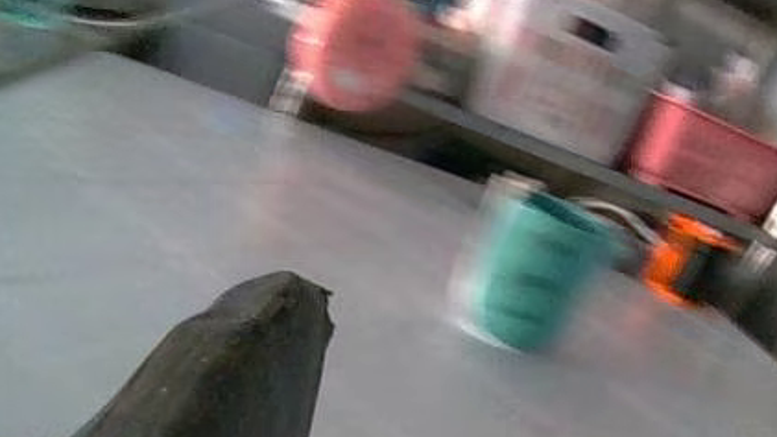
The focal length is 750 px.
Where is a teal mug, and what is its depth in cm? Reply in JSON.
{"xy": [541, 249], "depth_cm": 46.4}
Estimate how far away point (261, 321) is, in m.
0.080
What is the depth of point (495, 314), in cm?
48.6
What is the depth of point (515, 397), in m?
0.417
